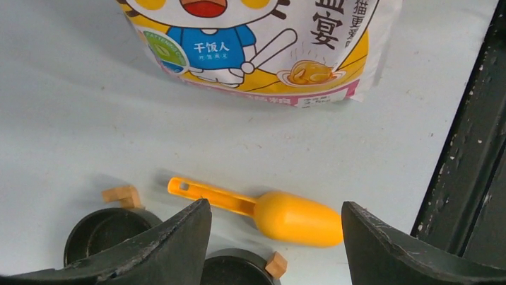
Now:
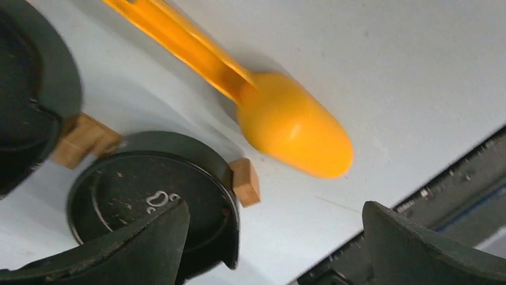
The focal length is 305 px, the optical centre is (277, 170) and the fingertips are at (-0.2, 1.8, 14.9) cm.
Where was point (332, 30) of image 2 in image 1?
[288, 156]
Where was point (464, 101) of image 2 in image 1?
[397, 154]
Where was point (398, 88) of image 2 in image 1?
[346, 167]
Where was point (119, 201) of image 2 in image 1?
out of view
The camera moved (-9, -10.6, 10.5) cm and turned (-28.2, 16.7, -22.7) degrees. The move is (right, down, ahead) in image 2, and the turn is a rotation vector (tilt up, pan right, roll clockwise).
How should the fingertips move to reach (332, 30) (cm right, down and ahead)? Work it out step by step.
Match in image 1: (288, 156)
Lens distortion: small
Without the rotation = (288, 156) rotated by (28.2, -16.7, 22.7) degrees = (232, -25)
Shift in x = 232 - 332 = -100 px
Pixels from centre = 232 - 277 = -45 px
Depth = (focal length * move right - pixels from centre * move ahead) / shift = (305 * (-9) - (-45) * 10.5) / (-100) = (-2745 - (-472.5)) / (-100) = -2272.5 / (-100) = 22.7 cm
Right of the camera = (x - centre x) * depth / focal length = (332 - 277) * 22.7 / 305 = 4.1 cm
Down from the camera = (y - centre y) * depth / focal length = (30 - 170) * 22.7 / 305 = -10.4 cm
Offset = (right, down, depth) - fingertips = (4.1, -10.4, 22.7) - (-0.2, 1.8, 14.9) = (4.3, -12.2, 7.8) cm
Between the fingers? no
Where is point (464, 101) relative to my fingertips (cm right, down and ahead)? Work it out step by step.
Match in image 1: (397, 154)
Lens distortion: small
Without the rotation = (397, 154) rotated by (28.2, -16.7, 22.7) degrees = (339, 33)
Shift in x = 339 - 464 = -125 px
Pixels from centre = 339 - 277 = 62 px
Depth = (focal length * move right - pixels from centre * move ahead) / shift = (305 * (-9) - 62 * 10.5) / (-125) = (-2745 - 651) / (-125) = -3396 / (-125) = 27.2 cm
Right of the camera ~ 16.9 cm
Down from the camera ~ -6.2 cm
Offset = (right, down, depth) - fingertips = (16.9, -6.2, 27.2) - (-0.2, 1.8, 14.9) = (17.1, -8.0, 12.3) cm
Between the fingers? no
